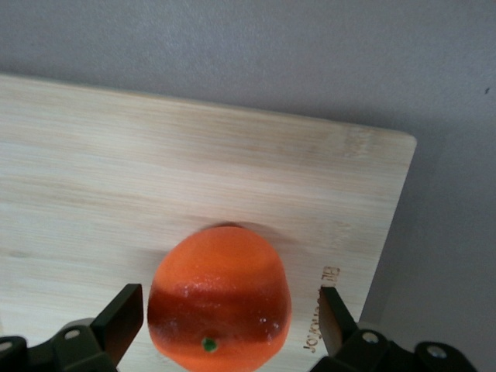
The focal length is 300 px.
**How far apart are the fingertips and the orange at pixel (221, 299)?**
4 centimeters from the fingertips.

